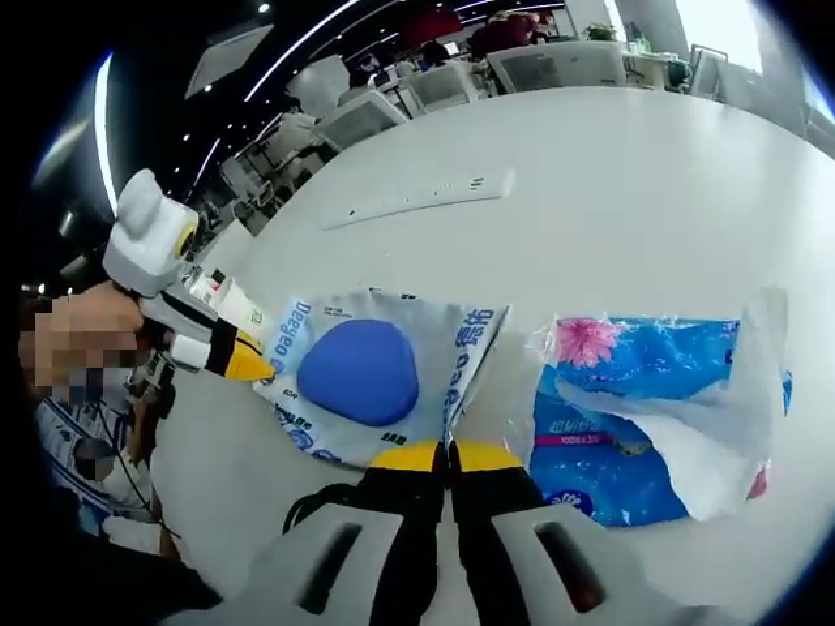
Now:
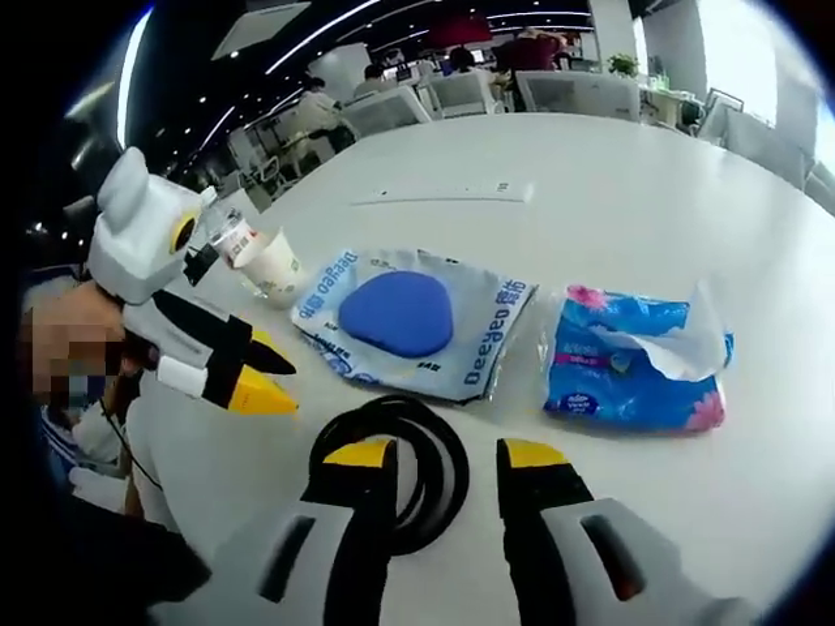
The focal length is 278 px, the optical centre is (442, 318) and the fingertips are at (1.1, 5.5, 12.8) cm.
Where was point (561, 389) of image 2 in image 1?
[542, 486]
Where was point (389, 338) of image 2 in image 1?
[348, 405]
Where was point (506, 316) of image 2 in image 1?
[465, 363]
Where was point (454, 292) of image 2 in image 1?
[414, 339]
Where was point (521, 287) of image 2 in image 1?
[487, 316]
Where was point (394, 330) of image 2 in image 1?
[353, 395]
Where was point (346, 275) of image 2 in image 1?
[302, 331]
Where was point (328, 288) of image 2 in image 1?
[286, 349]
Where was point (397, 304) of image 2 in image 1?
[352, 362]
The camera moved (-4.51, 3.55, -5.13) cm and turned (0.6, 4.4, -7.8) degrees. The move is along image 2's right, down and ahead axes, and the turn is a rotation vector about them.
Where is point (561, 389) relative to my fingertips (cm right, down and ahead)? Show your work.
Match in image 1: (542, 486)
Lens distortion: too large to triangulate
Depth by eye ≈ 14.9 cm
Right of the camera ≈ 7.0 cm
Down from the camera ≈ 4.2 cm
From the fingertips = (right, down, depth) - fingertips = (7.0, 4.2, 14.9) - (1.1, 5.5, 12.8) = (5.9, -1.3, 2.1) cm
Between the fingers? no
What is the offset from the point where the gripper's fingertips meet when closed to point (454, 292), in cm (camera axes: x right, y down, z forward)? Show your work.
Match in image 1: (414, 339)
Lens distortion: small
Without the rotation = (414, 339) rotated by (-0.6, -4.4, 7.8) degrees = (389, 337)
Parallax in x = 389 - 454 = -65 px
Pixels from centre = 389 - 442 = -53 px
Depth = (focal length * move right - pixels from centre * move ahead) / parallax = (278 * (-4.51) - (-53) * (-5.13)) / (-65) = (-1253.78 - 271.89) / (-65) = -1525.67 / (-65) = 23.5 cm
Right of the camera = (x - centre x) * depth / focal length = (454 - 442) * 23.5 / 278 = 1.0 cm
Down from the camera = (y - centre y) * depth / focal length = (292 - 318) * 23.5 / 278 = -2.2 cm
From the fingertips = (right, down, depth) - fingertips = (1.0, -2.2, 23.5) - (1.1, 5.5, 12.8) = (-0.1, -7.7, 10.7) cm
Between the fingers? no
